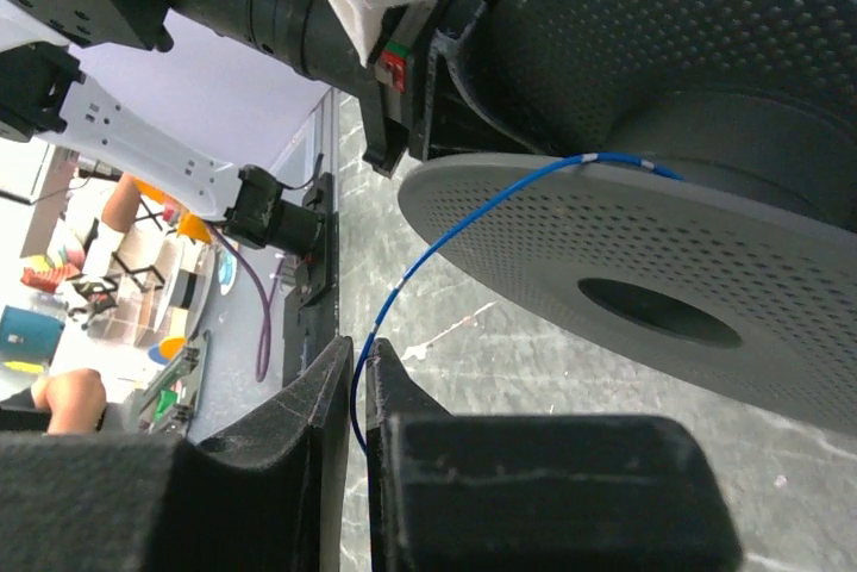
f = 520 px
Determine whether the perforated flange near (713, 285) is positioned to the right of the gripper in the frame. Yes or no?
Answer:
Yes
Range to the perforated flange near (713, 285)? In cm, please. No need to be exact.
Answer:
13 centimetres
